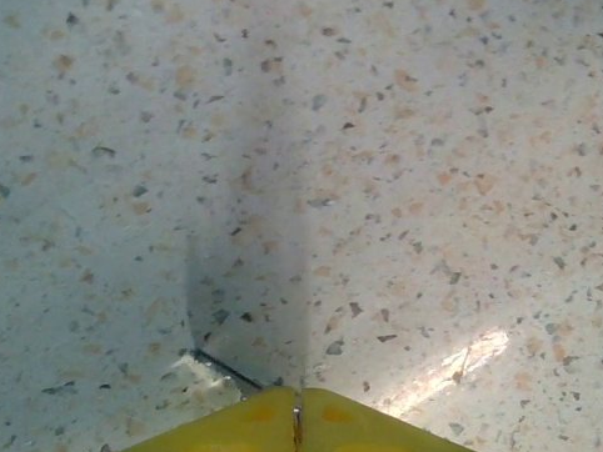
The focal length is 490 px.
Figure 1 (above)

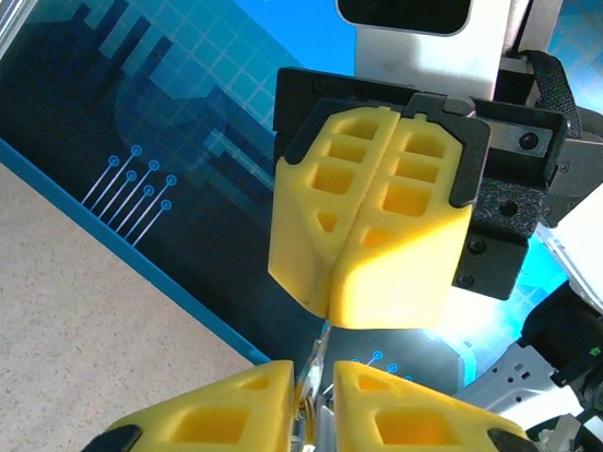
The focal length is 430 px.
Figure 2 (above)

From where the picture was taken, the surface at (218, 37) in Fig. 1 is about 0.102 m away.
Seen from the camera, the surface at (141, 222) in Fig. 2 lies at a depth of 0.727 m.
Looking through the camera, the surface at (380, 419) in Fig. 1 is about 0.076 m away.
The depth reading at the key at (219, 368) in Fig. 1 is 0.106 m.
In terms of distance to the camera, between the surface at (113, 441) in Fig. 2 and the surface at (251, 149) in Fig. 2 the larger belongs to the surface at (251, 149) in Fig. 2.
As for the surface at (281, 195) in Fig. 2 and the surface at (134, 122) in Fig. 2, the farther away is the surface at (134, 122) in Fig. 2.
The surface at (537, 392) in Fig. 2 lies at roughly 0.371 m from the camera.
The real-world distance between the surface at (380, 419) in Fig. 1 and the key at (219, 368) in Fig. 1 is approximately 0.042 m.
